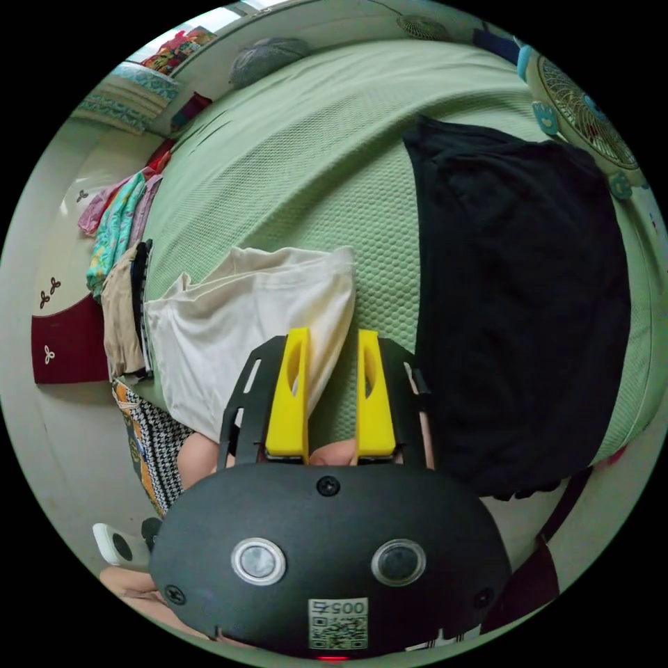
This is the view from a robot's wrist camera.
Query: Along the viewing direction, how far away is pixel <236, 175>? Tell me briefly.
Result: The distance from the camera to pixel <236, 175> is 23.3 centimeters.
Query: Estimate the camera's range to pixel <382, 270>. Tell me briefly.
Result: Pixel <382, 270> sits 15.7 centimeters from the camera.
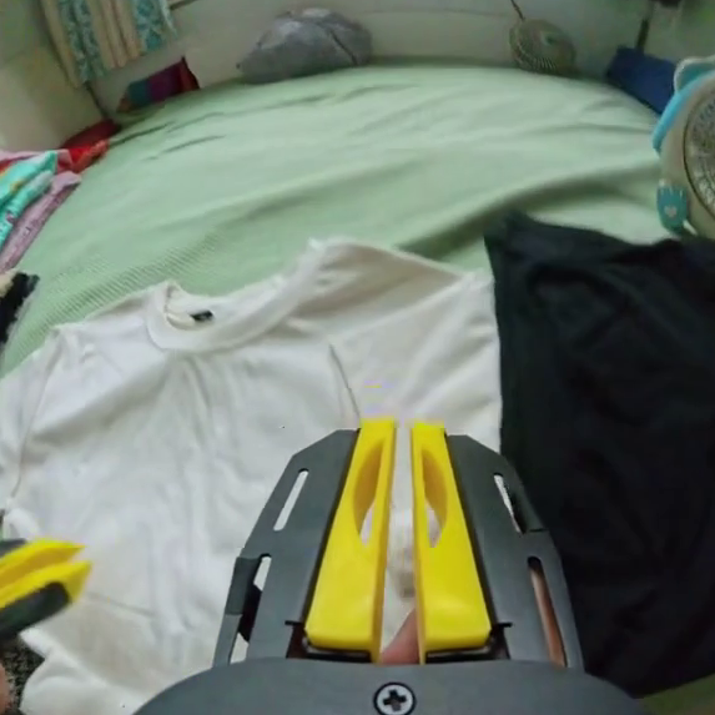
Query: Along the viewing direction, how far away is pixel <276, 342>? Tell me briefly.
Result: The distance from the camera to pixel <276, 342> is 25.7 centimeters.
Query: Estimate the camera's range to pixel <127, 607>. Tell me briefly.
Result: Pixel <127, 607> sits 16.8 centimeters from the camera.
